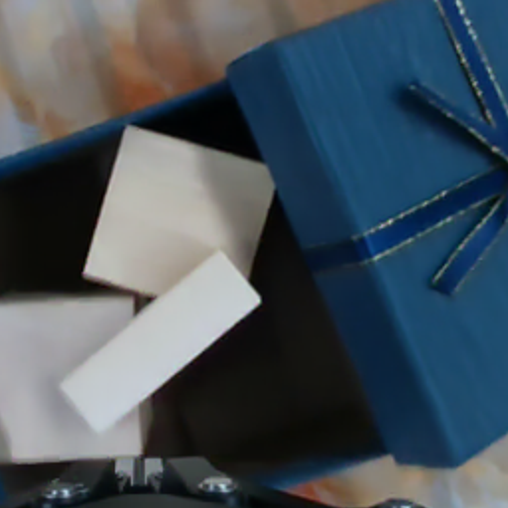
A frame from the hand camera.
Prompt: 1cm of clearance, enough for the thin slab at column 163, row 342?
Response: Nope

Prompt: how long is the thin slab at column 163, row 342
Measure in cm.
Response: Around 7.6cm, longest side.

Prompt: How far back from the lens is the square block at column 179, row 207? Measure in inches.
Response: It's 13.2in away.

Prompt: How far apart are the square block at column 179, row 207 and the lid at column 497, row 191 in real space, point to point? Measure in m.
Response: Looks like 0.112m.

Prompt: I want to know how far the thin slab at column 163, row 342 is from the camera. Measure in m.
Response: 0.320m from the camera.

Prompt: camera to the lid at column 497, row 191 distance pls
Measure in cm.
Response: 31.5cm from the camera.

